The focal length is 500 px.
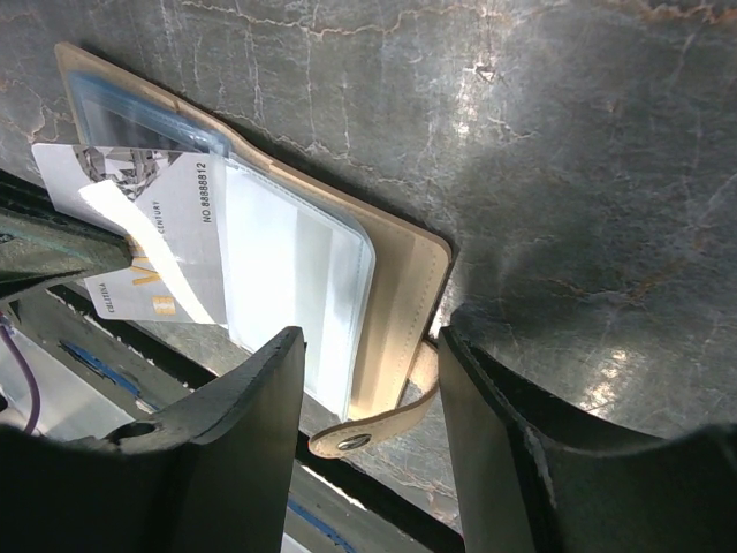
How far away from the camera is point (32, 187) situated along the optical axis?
166 millimetres

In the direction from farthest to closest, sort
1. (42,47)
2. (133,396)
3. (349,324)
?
(133,396), (42,47), (349,324)

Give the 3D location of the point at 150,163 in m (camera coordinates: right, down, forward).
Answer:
(-0.070, -0.036, 0.160)

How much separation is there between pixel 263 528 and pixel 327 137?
3.75 inches

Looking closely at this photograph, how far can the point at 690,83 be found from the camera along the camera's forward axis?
0.272 feet

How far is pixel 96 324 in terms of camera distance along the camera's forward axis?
348 millimetres

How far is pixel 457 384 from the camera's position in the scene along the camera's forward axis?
114 mm

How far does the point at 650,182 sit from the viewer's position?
95 mm

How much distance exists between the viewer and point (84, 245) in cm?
17.1

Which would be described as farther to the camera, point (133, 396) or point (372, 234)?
point (133, 396)

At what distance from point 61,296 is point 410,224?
12.81 inches

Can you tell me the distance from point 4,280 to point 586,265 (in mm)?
188

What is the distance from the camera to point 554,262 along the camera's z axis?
4.58 inches

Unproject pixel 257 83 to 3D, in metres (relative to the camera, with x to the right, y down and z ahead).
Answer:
(-0.031, -0.054, 0.139)

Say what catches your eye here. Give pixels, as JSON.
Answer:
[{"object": "snap strap", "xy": [369, 432]}]

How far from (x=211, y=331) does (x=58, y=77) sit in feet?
0.411

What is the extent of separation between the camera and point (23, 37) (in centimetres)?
19.5

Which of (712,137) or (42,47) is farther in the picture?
(42,47)
